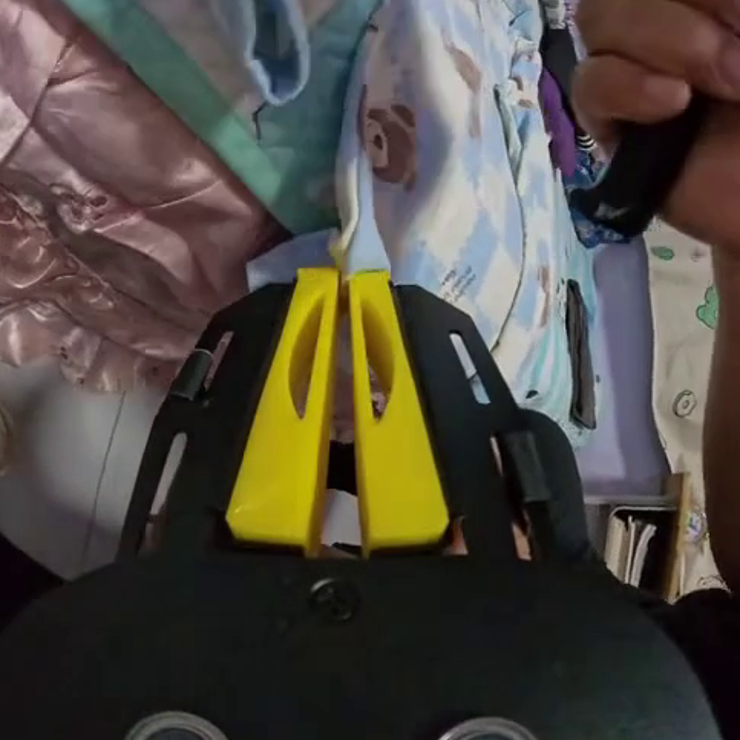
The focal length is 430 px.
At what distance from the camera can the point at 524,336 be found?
0.602m

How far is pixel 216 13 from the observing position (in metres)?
0.133

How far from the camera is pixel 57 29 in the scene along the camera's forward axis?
0.119 meters

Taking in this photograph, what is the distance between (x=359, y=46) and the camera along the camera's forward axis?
0.676 ft

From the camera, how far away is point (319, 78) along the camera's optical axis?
0.656 ft

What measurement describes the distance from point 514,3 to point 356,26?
78.2 cm

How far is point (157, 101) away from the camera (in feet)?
0.551

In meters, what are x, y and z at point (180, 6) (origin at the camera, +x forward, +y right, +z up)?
(0.125, -0.081, 0.148)

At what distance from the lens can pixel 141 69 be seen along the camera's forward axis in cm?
14.3

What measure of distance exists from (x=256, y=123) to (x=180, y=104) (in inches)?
1.69

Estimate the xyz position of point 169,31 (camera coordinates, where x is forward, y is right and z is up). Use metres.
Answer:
(0.133, -0.087, 0.141)

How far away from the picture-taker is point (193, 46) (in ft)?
0.473

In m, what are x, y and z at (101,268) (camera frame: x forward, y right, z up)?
(0.345, -0.249, 0.084)

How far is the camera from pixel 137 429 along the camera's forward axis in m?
0.804
